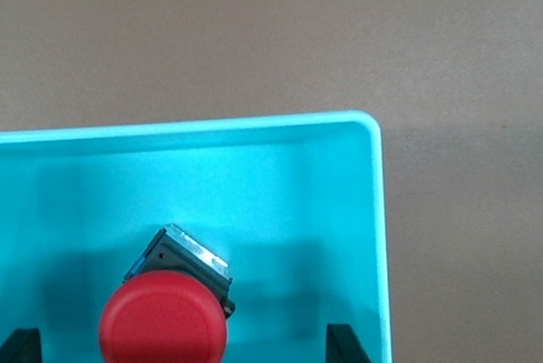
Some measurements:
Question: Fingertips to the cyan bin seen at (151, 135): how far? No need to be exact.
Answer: The gap is 7 centimetres.

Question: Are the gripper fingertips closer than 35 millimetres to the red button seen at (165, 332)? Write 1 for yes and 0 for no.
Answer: 1

